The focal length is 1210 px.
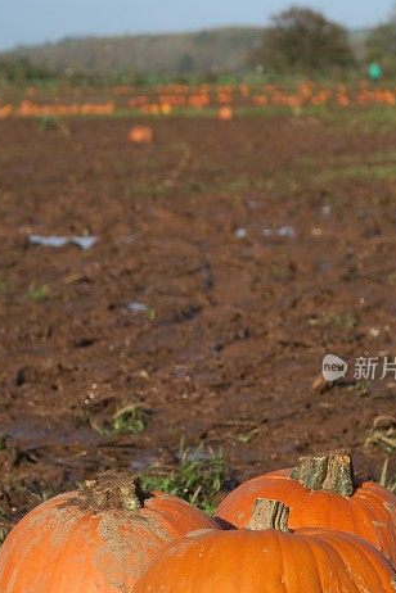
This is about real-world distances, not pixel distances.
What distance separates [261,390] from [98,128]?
23.2 meters

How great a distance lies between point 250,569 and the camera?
2.92 meters

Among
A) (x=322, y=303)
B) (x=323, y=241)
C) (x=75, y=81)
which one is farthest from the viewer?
(x=75, y=81)

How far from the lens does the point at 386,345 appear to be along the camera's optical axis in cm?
794

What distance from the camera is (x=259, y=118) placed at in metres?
31.5

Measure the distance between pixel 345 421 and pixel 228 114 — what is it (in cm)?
2577

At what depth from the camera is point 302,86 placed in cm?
4470

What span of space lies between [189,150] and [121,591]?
64.2ft

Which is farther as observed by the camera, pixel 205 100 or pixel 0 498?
pixel 205 100

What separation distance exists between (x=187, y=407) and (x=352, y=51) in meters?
58.1

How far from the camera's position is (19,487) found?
5201mm

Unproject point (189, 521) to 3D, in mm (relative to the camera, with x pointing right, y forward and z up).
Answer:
(-24, 3450, -648)

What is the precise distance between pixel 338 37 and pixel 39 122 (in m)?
33.8

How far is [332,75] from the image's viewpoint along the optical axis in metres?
51.9

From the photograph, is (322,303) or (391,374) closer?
(391,374)

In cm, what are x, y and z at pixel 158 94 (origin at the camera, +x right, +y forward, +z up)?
(-146, 4560, 752)

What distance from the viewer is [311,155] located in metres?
21.5

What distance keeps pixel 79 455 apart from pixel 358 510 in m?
2.47

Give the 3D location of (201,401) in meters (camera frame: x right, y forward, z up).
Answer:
(0.02, 6.69, -0.58)

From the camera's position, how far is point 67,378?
7.18m

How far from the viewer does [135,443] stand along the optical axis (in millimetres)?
5906

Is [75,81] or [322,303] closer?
[322,303]

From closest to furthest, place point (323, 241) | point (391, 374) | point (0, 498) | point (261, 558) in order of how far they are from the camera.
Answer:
point (261, 558), point (0, 498), point (391, 374), point (323, 241)
